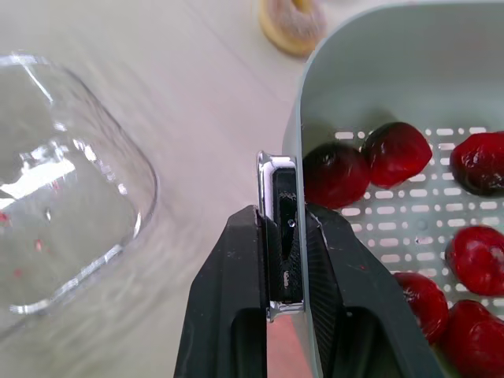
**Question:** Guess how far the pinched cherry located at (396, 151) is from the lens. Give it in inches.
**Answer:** 4.9

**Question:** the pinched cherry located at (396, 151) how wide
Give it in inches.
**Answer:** 1.0

